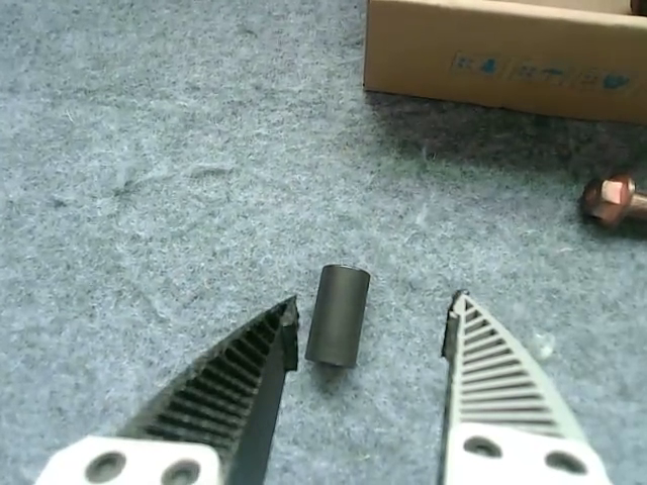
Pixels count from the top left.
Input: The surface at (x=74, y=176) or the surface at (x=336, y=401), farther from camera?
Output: The surface at (x=74, y=176)
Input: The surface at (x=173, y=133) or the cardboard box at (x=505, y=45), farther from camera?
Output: The surface at (x=173, y=133)
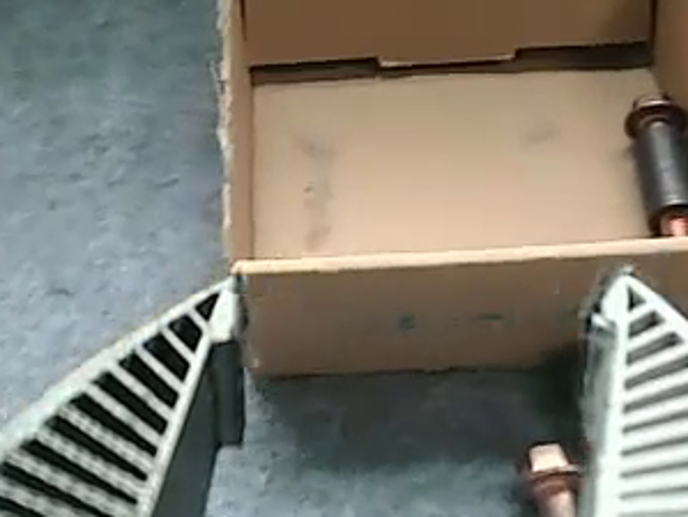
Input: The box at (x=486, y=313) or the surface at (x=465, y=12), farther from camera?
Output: The surface at (x=465, y=12)
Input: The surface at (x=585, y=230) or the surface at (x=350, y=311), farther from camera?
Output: The surface at (x=585, y=230)
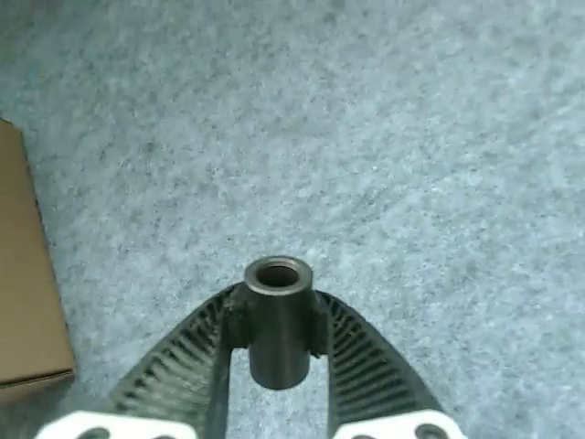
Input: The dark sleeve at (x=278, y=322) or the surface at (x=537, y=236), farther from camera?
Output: The surface at (x=537, y=236)
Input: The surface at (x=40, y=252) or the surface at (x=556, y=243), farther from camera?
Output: The surface at (x=40, y=252)
